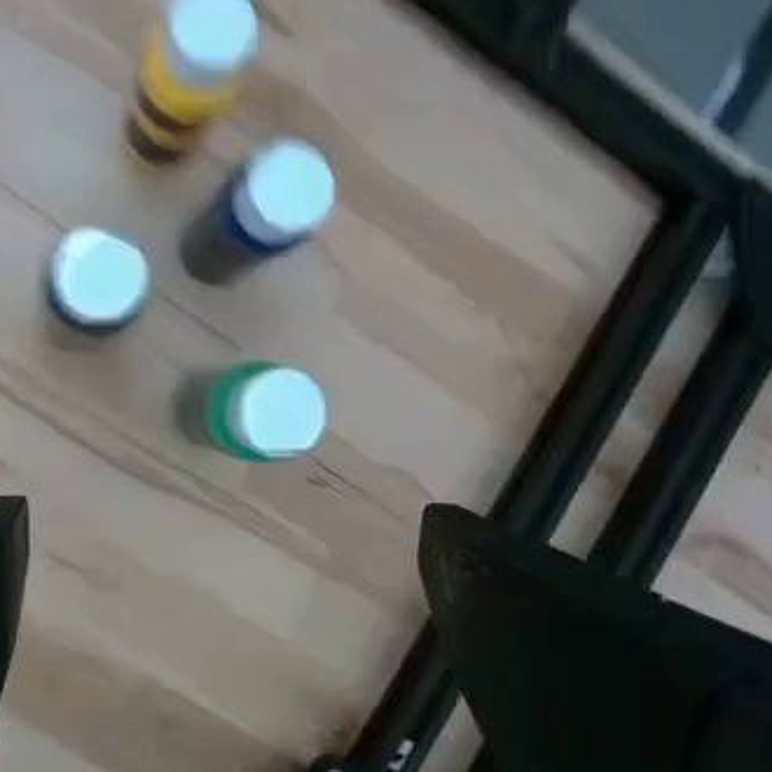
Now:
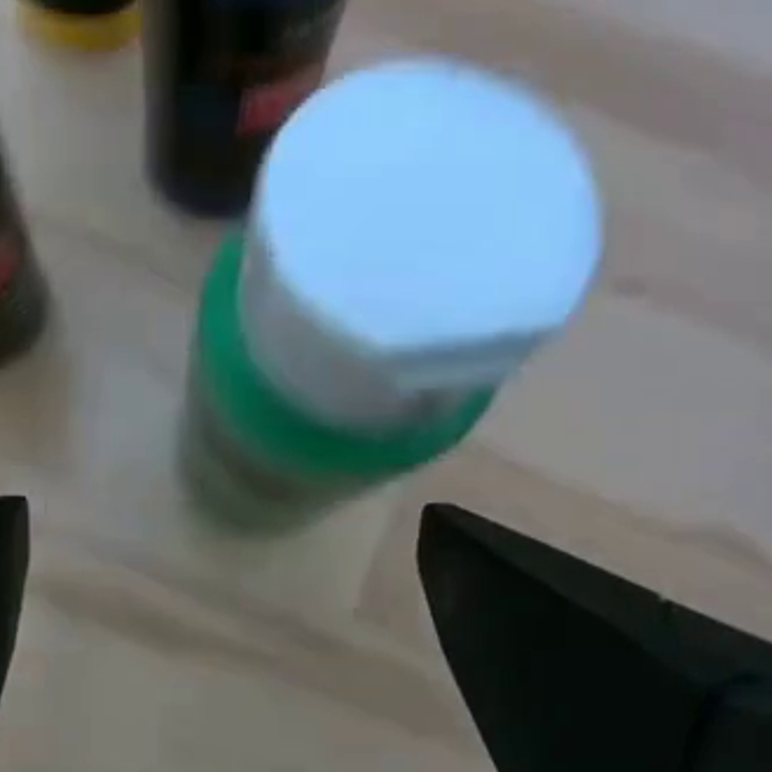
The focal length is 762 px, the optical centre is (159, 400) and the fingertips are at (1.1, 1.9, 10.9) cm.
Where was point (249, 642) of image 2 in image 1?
[197, 493]
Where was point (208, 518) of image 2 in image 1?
[181, 433]
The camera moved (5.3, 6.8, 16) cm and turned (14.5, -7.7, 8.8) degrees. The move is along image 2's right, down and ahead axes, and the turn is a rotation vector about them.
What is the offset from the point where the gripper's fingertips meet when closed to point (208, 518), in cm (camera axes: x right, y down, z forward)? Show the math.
In image 1: (181, 433)
Lens distortion: small
Corrected for the turn = (181, 433) rotated by (-14.5, 7.7, -8.8) degrees = (309, 622)
Parallax in y = 622 − 518 = 104 px
Pixels from centre = 622 − 400 = 222 px
Depth = (focal length × move down − pixels from centre × move ahead) ÷ parallax = (762 × 6.8 − 222 × 16) ÷ 104 = (5181.6 − 3552) ÷ 104 = 1629.6 ÷ 104 = 15.7 cm
Right of the camera = (x − centre x) × depth ÷ focal length = (208 − 159) × 15.7 ÷ 762 = 1.0 cm
Down from the camera = (y − centre y) × depth ÷ focal length = (518 − 400) × 15.7 ÷ 762 = 2.4 cm
Offset = (right, down, depth) − fingertips = (1.0, 2.4, 15.7) − (1.1, 1.9, 10.9) = (-0.1, 0.5, 4.8) cm
Between the fingers? no
